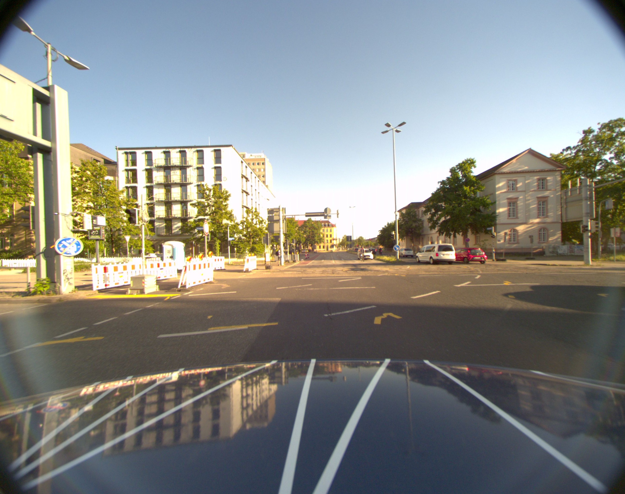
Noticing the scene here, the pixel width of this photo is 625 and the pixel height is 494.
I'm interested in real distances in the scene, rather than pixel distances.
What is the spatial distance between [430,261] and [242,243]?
86.3ft

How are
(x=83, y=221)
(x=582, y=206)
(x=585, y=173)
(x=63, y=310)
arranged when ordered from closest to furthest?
(x=63, y=310) < (x=83, y=221) < (x=582, y=206) < (x=585, y=173)

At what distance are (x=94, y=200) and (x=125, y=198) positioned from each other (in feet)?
14.8

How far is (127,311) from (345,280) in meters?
8.25

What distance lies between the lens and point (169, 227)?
116 feet

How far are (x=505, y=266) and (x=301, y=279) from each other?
608 inches

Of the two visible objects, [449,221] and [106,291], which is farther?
[449,221]

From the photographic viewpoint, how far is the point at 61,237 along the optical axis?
31.4 m

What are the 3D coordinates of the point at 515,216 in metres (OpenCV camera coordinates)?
(30.63, -4.93, 33.25)

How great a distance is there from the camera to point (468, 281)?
966cm

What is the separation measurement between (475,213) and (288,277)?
112 feet

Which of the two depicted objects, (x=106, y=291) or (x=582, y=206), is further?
(x=582, y=206)

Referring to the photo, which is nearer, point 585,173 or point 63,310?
point 63,310

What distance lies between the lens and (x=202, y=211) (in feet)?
94.7

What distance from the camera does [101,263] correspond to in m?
22.7

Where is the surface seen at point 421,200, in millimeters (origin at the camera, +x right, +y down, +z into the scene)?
(31990, -14490, 64901)

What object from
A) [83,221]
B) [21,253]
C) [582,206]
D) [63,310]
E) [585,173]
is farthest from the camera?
[585,173]

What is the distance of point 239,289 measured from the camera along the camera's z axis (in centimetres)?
933

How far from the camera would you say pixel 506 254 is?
104 feet

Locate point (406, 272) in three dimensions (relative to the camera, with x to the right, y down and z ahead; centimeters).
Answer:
(581, 145, 1369)

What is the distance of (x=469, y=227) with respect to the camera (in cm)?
3564

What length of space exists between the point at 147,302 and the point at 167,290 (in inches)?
96.7

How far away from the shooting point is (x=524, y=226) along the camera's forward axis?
3314 centimetres
